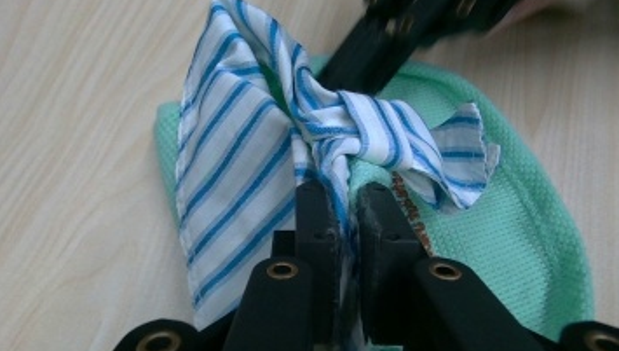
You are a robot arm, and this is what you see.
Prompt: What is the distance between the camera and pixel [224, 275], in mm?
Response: Somewhere near 133 mm.

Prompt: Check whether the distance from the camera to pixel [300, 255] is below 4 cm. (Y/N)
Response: N

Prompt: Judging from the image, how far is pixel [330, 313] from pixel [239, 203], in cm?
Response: I'd say 6.3 cm.

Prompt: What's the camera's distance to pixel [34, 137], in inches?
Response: Pixel [34, 137] sits about 7.4 in away.

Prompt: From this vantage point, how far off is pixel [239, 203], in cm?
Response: Looks like 12.8 cm.

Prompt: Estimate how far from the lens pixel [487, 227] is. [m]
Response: Somewhere near 0.169 m.

